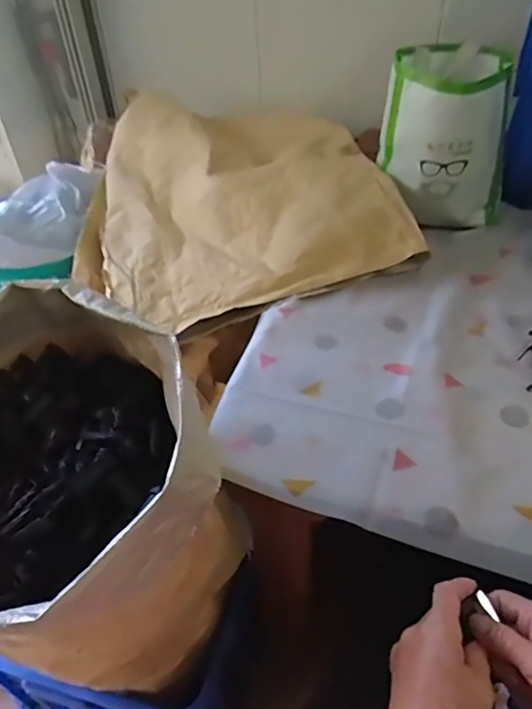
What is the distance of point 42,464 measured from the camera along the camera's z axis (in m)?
0.51

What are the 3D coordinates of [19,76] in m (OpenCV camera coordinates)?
(-0.625, -0.706, 1.361)

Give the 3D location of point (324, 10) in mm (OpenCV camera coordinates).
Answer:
(127, -751, 1175)

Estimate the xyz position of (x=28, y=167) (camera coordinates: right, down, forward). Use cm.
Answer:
(-63.0, -49.7, 142.3)

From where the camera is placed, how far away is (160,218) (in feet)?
3.13

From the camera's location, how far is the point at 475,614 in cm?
43.2

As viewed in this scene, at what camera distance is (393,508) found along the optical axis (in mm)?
523

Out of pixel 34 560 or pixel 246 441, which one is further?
pixel 246 441

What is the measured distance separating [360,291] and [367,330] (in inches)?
2.89

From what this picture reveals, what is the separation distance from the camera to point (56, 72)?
4.621ft

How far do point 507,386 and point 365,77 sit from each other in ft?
2.98

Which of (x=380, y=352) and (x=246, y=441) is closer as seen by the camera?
(x=246, y=441)

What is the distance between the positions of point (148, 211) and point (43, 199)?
23.3 centimetres

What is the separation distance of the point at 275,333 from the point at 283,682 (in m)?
0.56

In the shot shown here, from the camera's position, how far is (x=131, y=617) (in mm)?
444

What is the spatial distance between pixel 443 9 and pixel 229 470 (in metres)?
1.02

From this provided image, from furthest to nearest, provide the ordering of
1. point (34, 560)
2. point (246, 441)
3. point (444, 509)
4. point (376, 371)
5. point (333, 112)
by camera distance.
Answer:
point (333, 112), point (376, 371), point (246, 441), point (444, 509), point (34, 560)

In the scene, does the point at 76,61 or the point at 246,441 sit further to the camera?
the point at 76,61

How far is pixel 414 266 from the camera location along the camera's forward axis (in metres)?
0.81

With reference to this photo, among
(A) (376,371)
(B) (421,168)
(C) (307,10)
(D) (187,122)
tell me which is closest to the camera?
(A) (376,371)

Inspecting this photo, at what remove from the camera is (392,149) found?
0.85 metres

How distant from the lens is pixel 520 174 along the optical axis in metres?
1.07

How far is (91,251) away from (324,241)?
1.411 ft
